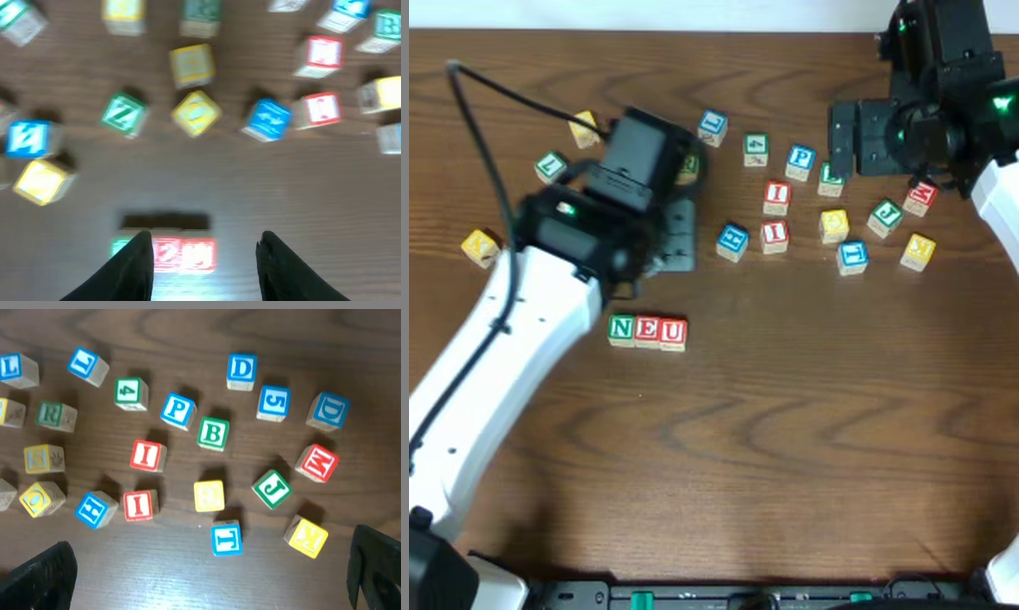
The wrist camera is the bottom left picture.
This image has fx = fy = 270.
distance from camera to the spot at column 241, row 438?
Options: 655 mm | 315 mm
315 mm

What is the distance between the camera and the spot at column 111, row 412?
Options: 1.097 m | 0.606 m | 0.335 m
0.335 m

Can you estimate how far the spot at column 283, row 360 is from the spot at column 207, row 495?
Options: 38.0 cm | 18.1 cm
18.1 cm

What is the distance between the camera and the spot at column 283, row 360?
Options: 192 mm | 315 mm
315 mm

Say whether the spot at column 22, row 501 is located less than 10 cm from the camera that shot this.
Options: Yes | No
No

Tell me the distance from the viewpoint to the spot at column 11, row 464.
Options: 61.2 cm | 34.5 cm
34.5 cm

